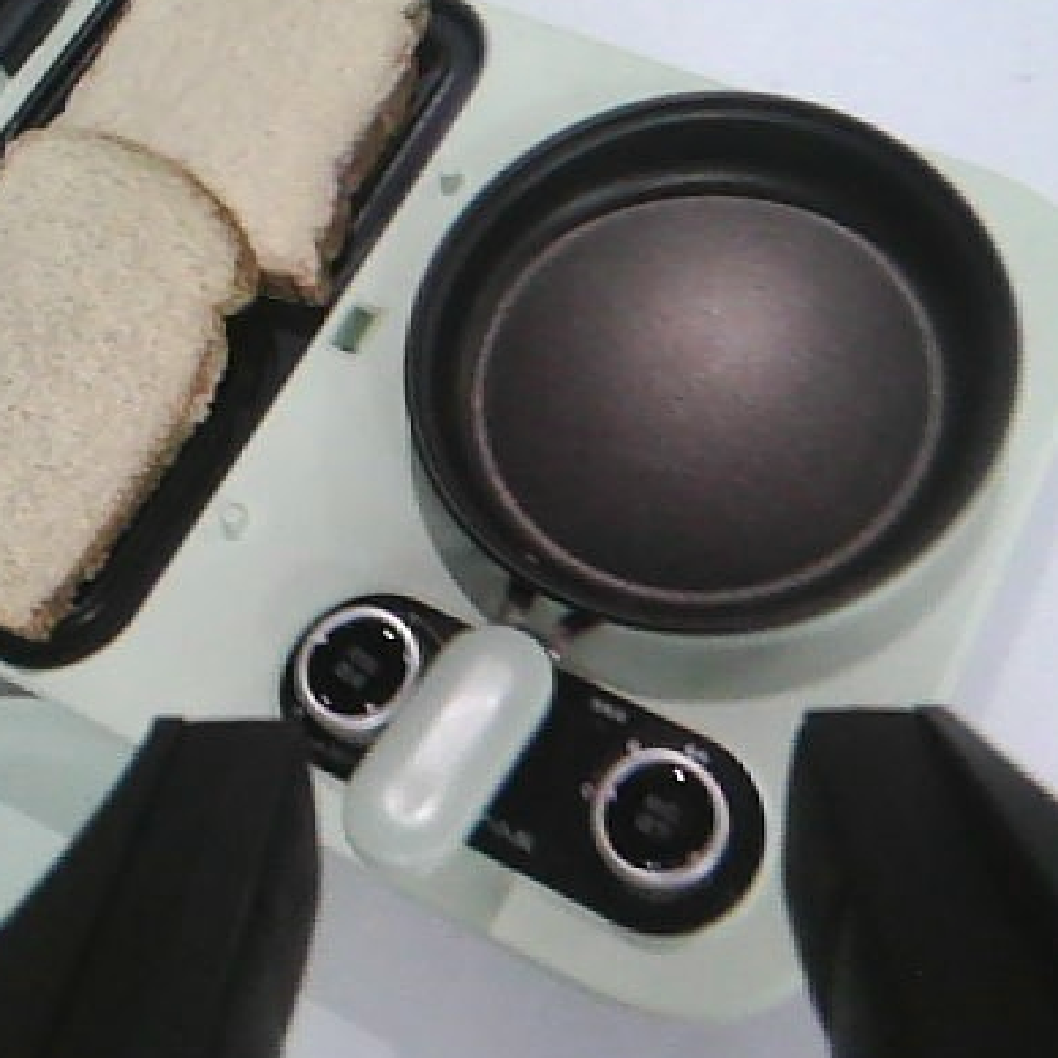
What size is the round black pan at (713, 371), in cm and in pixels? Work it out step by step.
True size ≈ 16.1 cm
Opposite edges: (409, 361), (1018, 361)
Size in pixels = 1018 - 409 = 609 px
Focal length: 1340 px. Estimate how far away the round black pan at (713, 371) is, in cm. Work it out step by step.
Depth = focal length × true size / size in pixels = 1340 × 16.1 / 609 = 35.4 cm
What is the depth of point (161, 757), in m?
0.10
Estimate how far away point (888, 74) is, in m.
0.48
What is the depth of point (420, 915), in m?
0.39
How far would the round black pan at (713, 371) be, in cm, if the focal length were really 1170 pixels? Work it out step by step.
Depth = focal length × true size / size in pixels = 1170 × 16.1 / 609 = 30.9 cm
